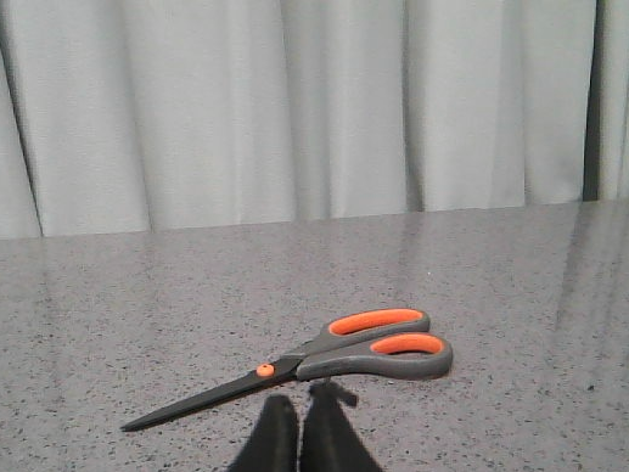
**Question:** I need to know whether the scissors is less than 10 cm from the hand's fingertips. Answer yes or no.
**Answer:** no

